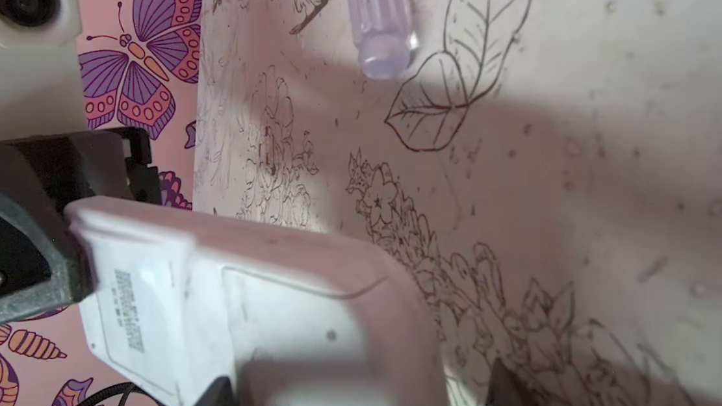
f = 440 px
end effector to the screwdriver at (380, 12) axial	7cm
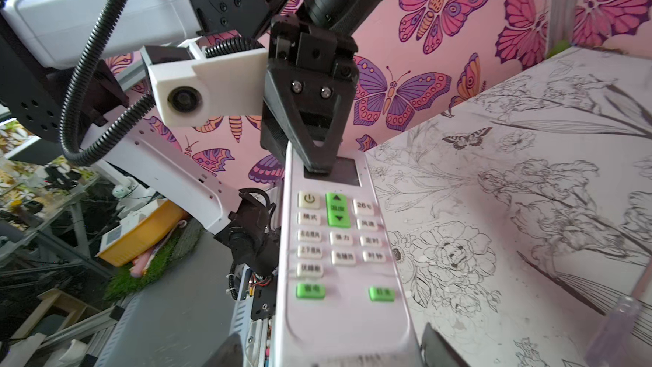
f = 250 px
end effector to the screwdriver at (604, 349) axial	8cm
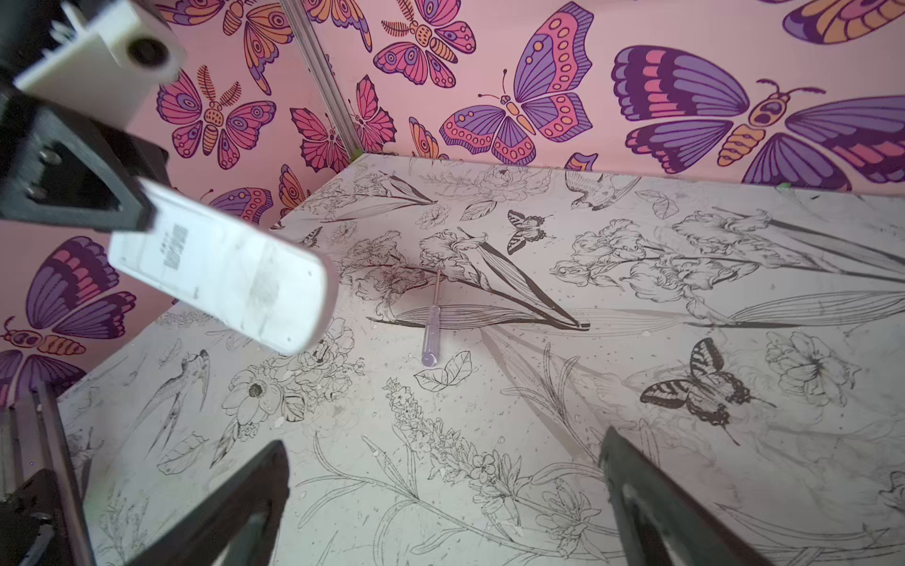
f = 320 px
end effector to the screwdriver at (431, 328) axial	25cm
